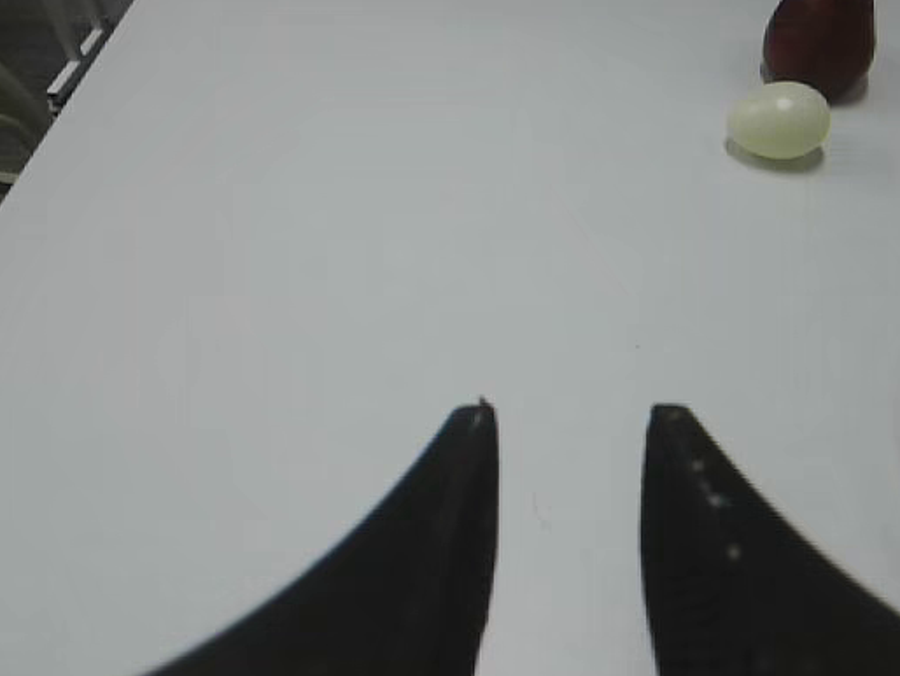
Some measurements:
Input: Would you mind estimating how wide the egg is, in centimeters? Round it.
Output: 6
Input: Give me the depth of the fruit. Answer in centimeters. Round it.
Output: 50
